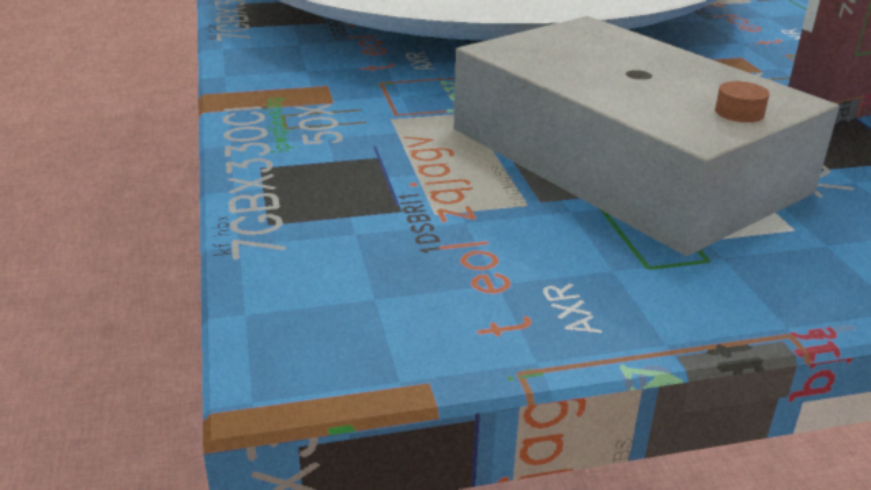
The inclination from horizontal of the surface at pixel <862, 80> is 90°.
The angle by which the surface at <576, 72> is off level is 0°.
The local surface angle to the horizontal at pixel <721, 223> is 90°.
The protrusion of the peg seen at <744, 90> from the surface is 8 millimeters.
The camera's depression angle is 32°.
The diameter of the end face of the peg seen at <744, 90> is 15 millimeters.
